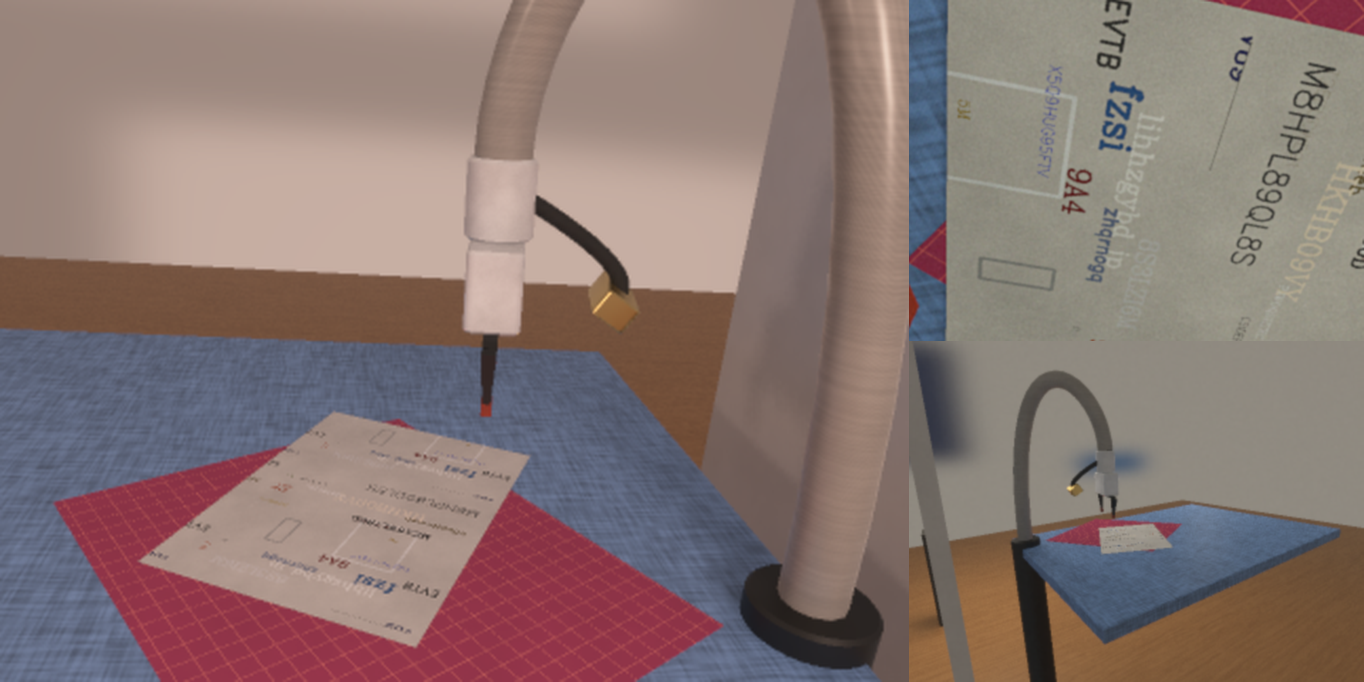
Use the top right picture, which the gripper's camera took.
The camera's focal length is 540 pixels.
the sheet of paper at <1247, 186> offset from gripper (L/R)	right: 2.7 centimetres
gripper advance to level with the sheet of paper at <1247, 186>	9.3 centimetres
